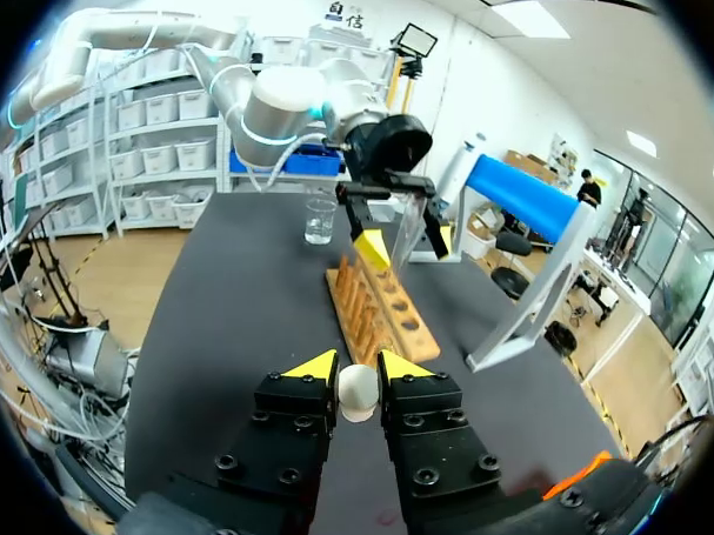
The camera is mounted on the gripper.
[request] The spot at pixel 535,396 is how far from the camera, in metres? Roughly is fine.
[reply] 0.28 m, roughly.
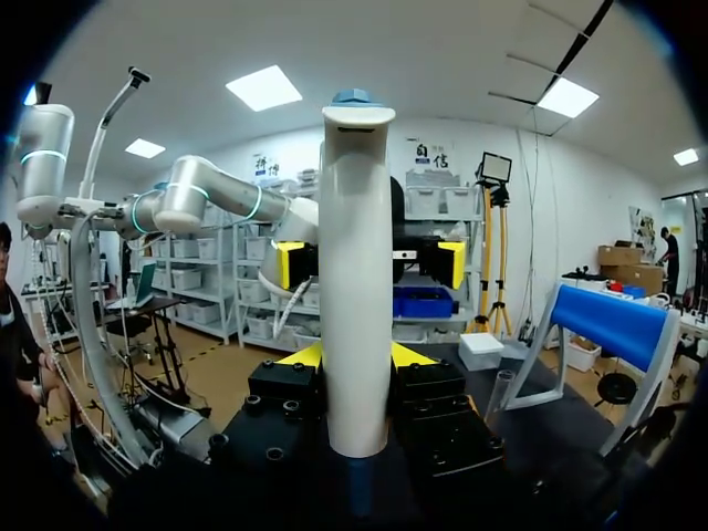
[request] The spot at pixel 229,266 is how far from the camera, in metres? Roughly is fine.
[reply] 2.58 m, roughly.
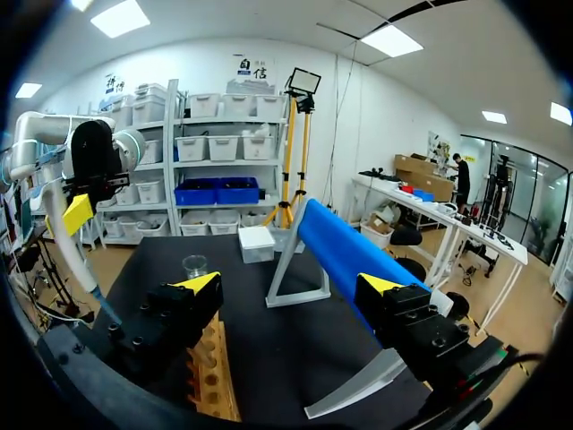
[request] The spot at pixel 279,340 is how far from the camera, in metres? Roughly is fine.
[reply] 0.32 m, roughly.
